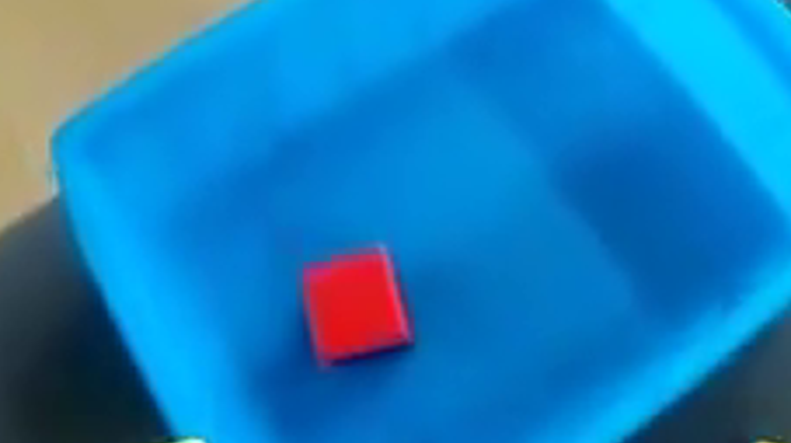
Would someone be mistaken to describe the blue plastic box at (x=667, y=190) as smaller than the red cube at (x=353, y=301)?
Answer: yes
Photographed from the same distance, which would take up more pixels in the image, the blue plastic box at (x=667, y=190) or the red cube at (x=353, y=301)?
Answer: the blue plastic box
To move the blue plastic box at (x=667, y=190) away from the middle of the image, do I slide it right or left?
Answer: right
